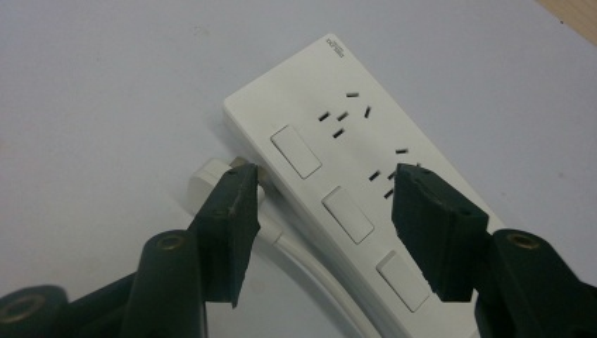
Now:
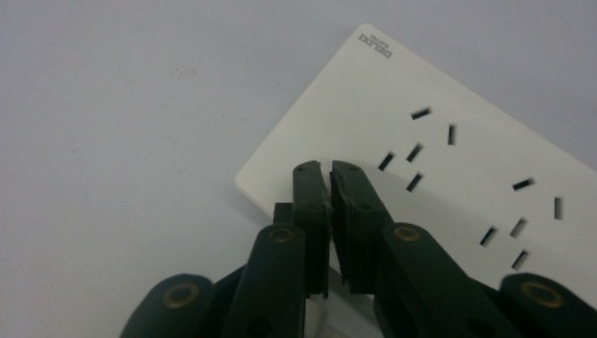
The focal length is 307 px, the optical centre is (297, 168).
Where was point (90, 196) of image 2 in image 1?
[102, 95]
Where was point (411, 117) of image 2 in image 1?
[346, 95]
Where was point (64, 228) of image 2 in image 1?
[72, 113]
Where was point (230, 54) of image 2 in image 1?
[237, 29]
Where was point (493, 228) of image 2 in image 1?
[378, 172]
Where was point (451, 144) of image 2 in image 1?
[366, 117]
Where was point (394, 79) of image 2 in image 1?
[341, 71]
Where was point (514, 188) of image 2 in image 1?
[396, 152]
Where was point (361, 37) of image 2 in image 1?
[327, 40]
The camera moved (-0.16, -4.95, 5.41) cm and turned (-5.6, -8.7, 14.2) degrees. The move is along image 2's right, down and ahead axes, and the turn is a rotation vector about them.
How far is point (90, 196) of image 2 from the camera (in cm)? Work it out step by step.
Match in image 1: (102, 95)
Lens distortion: small
With the camera's turn undone = (102, 95) rotated by (5.6, 8.7, -14.2) degrees = (144, 112)
Parallax in y = 112 - 196 = -84 px
Pixels from centre = 112 - 168 = -56 px
Depth = (focal length * move down - pixels from centre * move ahead) / parallax = (307 * (-4.95) - (-56) * 5.41) / (-84) = (-1519.65 - (-302.96)) / (-84) = -1216.69 / (-84) = 14.5 cm
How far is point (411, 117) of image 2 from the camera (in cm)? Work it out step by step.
Match in image 1: (346, 95)
Lens distortion: small
With the camera's turn undone = (346, 95) rotated by (5.6, 8.7, -14.2) degrees = (372, 43)
Parallax in y = 43 - 117 = -74 px
Pixels from centre = 43 - 168 = -125 px
Depth = (focal length * move down - pixels from centre * move ahead) / parallax = (307 * (-4.95) - (-125) * 5.41) / (-74) = (-1519.65 - (-676.25)) / (-74) = -843.4 / (-74) = 11.4 cm
